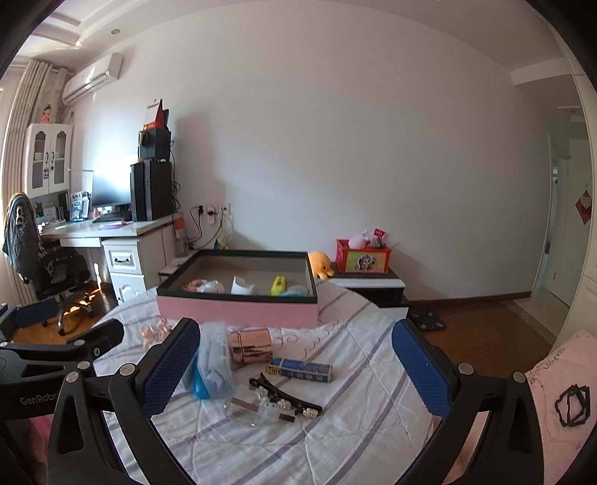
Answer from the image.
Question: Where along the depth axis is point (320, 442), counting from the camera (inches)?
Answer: 6.7

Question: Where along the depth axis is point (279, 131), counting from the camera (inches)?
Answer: 53.0

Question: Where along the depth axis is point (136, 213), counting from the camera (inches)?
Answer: 45.2

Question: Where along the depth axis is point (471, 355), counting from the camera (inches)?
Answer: 44.4

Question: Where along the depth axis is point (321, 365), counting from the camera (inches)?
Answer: 10.5

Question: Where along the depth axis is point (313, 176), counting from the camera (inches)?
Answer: 56.4

